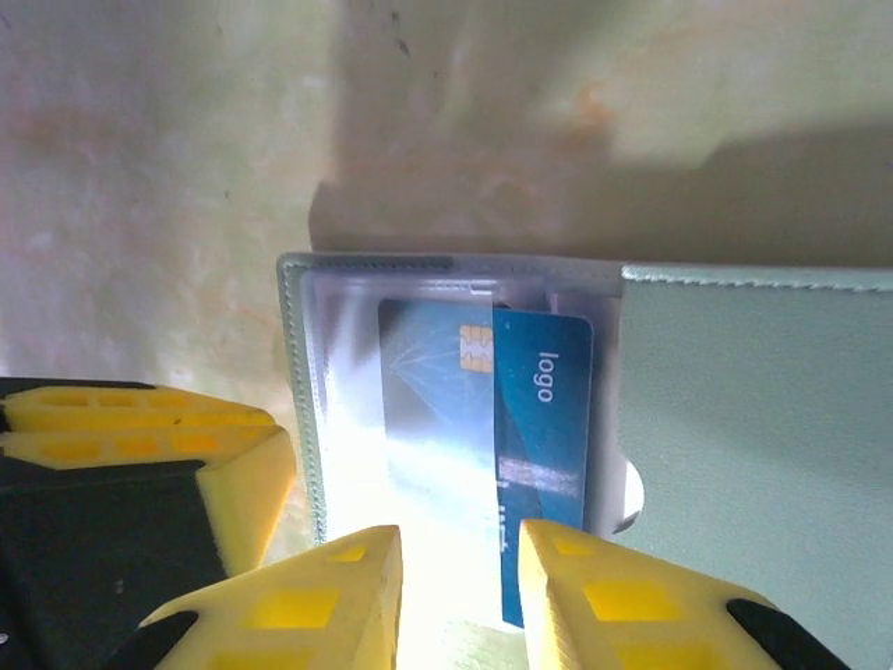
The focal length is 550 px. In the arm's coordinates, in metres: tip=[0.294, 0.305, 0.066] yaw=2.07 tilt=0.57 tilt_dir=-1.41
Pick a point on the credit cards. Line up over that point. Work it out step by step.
Credit cards: at (537, 405)
Where the gripper would land: (550, 452)
Offset right in the picture ≈ -0.004 m
Offset up in the picture ≈ 0.011 m
Picture right, in the arm's axes = (cos(yaw), sin(yaw)) = (cos(2.07), sin(2.07)) = (-0.479, 0.878)
Picture up, in the arm's axes = (-sin(yaw), cos(yaw)) = (-0.878, -0.479)
Move = offset right * picture right + offset up * picture up = -0.004 * (-0.479, 0.878) + 0.011 * (-0.878, -0.479) = (-0.008, -0.009) m
Goal = tip + move = (0.294, 0.305) + (-0.008, -0.009) = (0.286, 0.296) m
Distance to move = sqrt((-0.008)^2 + (-0.009)^2) = 0.012 m
Lined up before moving (within 0.02 m)? 0.012 < 0.02, so yes
